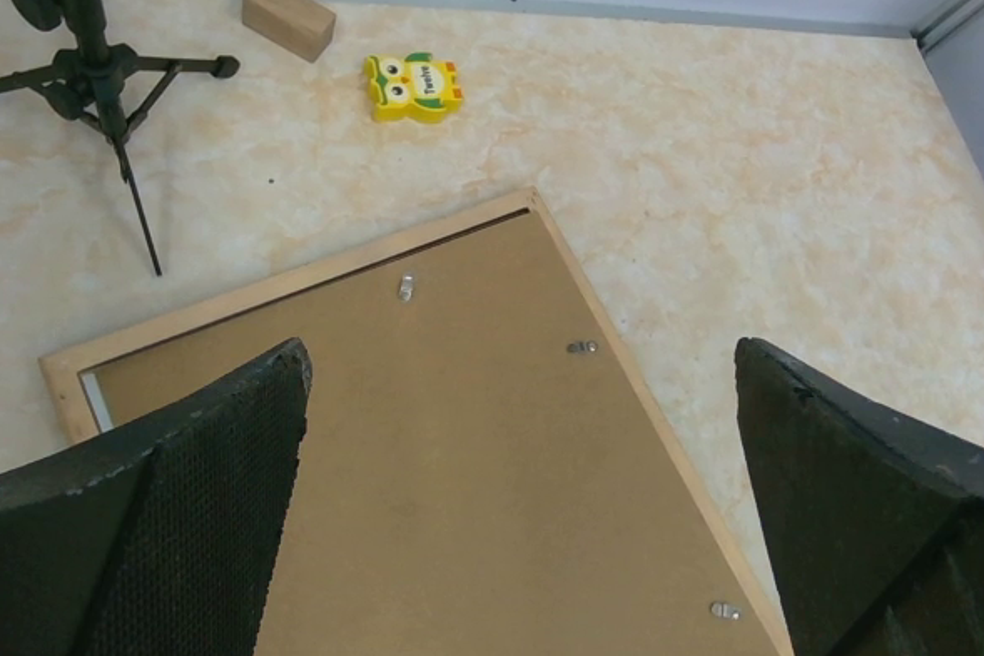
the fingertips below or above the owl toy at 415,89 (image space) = below
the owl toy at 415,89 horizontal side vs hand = left
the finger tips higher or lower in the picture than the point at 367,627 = higher
